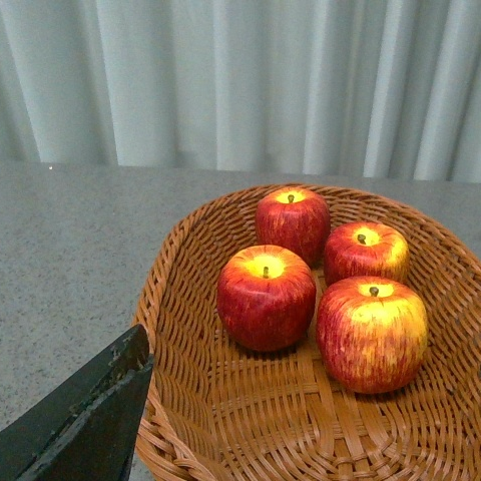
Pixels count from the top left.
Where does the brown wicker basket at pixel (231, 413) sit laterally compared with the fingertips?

left by 3.4 centimetres

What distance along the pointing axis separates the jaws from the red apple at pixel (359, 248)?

approximately 18.6 centimetres

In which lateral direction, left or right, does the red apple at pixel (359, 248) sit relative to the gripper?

right

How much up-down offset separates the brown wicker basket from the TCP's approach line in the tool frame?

down by 13.8 centimetres

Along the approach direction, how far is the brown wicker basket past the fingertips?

approximately 8.1 centimetres

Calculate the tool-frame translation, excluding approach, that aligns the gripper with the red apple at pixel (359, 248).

right by 5.7 centimetres / down by 8.4 centimetres

